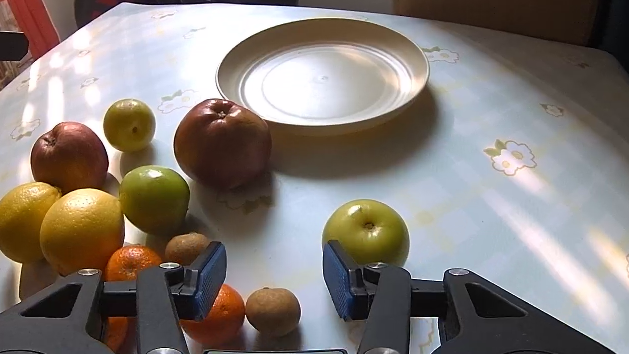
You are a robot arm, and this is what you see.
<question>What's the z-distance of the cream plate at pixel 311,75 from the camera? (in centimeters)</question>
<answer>About 35.3 centimeters</answer>
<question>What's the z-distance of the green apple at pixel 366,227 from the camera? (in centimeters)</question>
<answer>About 18.1 centimeters</answer>
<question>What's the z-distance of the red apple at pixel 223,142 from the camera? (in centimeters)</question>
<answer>About 23.5 centimeters</answer>
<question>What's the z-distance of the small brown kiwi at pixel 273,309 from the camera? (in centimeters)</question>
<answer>About 17.0 centimeters</answer>
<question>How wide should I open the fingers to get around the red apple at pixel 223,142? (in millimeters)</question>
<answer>About 66 millimeters</answer>
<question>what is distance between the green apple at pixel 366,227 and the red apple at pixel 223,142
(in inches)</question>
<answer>About 4.2 inches</answer>
